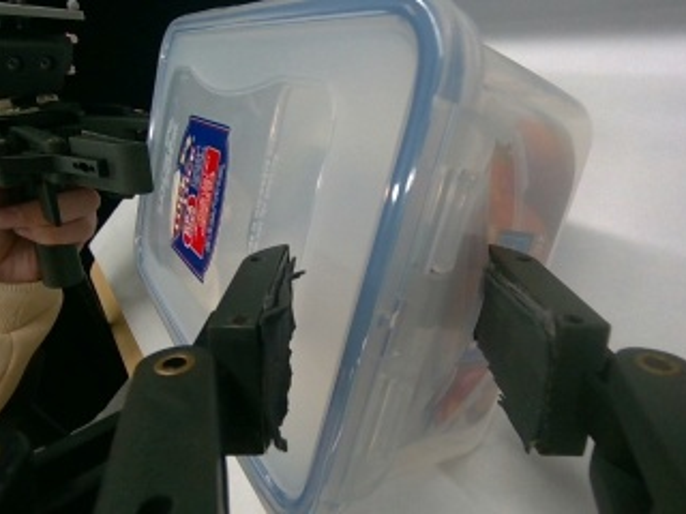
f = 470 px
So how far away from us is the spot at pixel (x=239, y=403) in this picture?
around 0.071 m

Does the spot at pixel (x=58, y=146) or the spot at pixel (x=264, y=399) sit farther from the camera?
the spot at pixel (x=58, y=146)

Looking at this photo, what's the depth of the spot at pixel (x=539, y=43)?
around 0.208 m

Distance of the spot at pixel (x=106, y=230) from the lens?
around 0.490 m

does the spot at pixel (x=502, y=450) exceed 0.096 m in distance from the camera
yes

